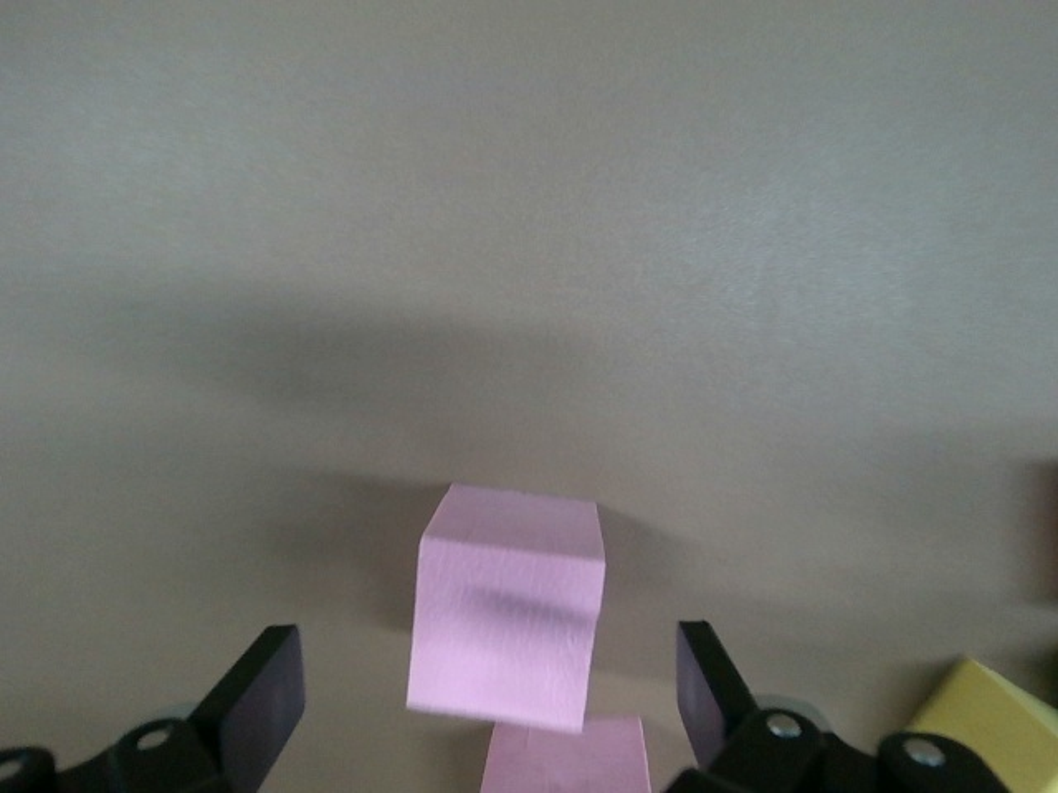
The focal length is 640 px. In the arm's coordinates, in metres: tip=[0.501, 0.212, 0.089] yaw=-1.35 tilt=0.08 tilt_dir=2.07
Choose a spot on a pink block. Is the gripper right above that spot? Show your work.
Pink block: pixel (513, 565)
Spot straight below the gripper: (504, 582)
Offset right in the image ≈ 0.002 m
Offset up in the image ≈ 0.005 m
Image right, in the arm's axes = (cos(yaw), sin(yaw)) = (cos(-1.35), sin(-1.35)) = (0.219, -0.976)
Image up, in the arm's axes = (-sin(yaw), cos(yaw)) = (0.976, 0.219)
Move = offset right * image right + offset up * image up = 0.002 * (0.219, -0.976) + 0.005 * (0.976, 0.219) = (0.005, -0.001) m
Target = tip + move = (0.501, 0.212) + (0.005, -0.001) = (0.506, 0.211) m
Distance to move = sqrt(0.005^2 + (-0.001)^2) = 0.005 m
Lined up (within 0.02 m)? 0.005 < 0.02, so yes
